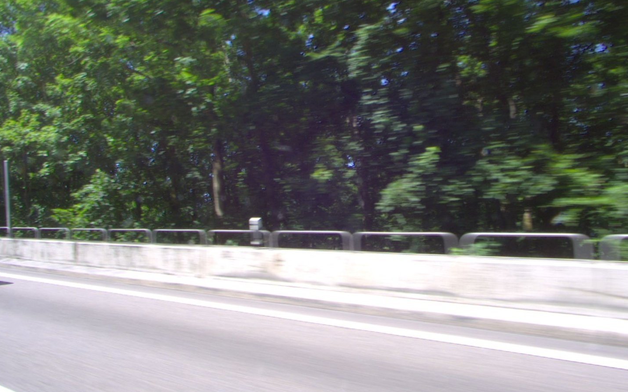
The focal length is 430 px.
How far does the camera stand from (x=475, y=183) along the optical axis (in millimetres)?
10852

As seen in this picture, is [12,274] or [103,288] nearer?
[103,288]

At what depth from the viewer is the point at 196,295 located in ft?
29.2

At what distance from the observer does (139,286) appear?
10.3 m

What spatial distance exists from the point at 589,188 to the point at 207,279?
921 centimetres

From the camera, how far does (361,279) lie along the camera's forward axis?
789 cm

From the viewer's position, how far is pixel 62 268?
1251 cm

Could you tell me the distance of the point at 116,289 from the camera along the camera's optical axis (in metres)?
9.74

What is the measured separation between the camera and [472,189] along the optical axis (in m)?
11.1

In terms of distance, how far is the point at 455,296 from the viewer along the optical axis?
6.88m

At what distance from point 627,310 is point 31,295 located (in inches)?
421

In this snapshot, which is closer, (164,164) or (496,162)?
(496,162)

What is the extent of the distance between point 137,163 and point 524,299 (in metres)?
16.5

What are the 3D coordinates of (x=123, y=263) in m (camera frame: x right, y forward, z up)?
(-5.32, 12.08, -1.83)

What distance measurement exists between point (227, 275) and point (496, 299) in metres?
5.78

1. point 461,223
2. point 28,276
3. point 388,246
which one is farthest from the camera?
point 461,223

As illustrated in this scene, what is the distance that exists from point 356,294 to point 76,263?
991cm

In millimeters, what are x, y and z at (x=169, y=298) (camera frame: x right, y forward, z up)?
(-2903, 8620, -1989)

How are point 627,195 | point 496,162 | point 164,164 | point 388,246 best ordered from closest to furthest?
1. point 627,195
2. point 496,162
3. point 388,246
4. point 164,164

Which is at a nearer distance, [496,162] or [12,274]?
[496,162]

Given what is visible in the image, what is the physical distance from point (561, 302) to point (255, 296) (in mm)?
5253

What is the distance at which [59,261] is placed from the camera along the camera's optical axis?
14.1 meters

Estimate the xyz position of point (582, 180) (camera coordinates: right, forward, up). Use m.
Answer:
(6.18, 9.78, 0.35)
